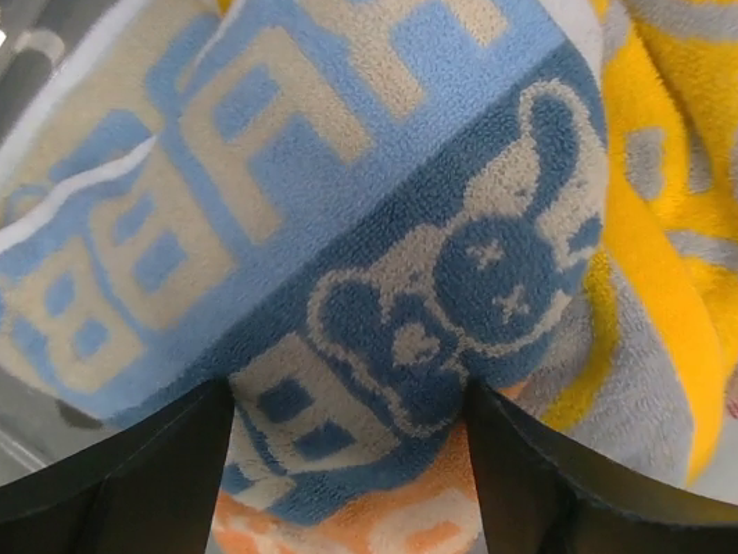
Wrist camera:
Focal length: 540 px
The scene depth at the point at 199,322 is thirteen centimetres.
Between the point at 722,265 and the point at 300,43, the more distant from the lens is the point at 722,265.
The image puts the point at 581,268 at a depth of thirteen centimetres.
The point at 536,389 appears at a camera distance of fourteen centimetres.
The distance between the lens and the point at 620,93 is fourteen centimetres.
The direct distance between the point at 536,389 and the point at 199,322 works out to nine centimetres.
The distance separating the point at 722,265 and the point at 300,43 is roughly twelve centimetres.
